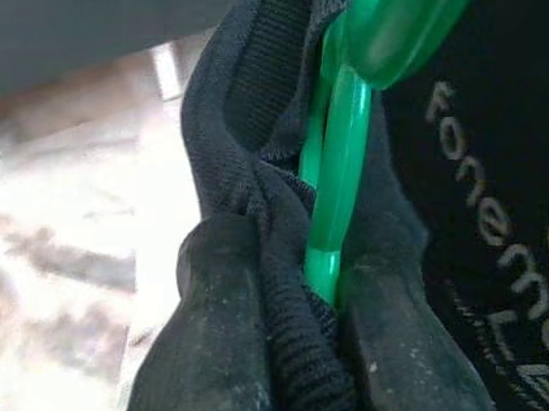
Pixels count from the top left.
1. Please report the distance between the lens and point (308, 388).
A. 12.2 cm B. 6.0 cm
B.
2. Is point (209, 227) in front of point (274, 35), as seen from the camera?
A. No B. Yes
B.
3. So how much further back is point (161, 151) than point (247, 200), then?
A. 94.7 cm B. 271.7 cm C. 160.4 cm
A.
4. How far would I have to move to get from point (30, 358) to point (161, 151) in a straight line?
A. 21.9 cm B. 4.9 cm C. 10.4 cm D. 45.9 cm
D.
5. In this photo, does point (30, 358) lie less than 60 cm from the point the shot was taken from?
A. No B. Yes
A.
6. Is point (40, 245) less than 40 cm out from the lens?
A. Yes B. No
B.
7. how far between point (247, 200) and point (274, 35)
A. 8.4 cm B. 3.8 cm C. 18.5 cm D. 40.6 cm
B.
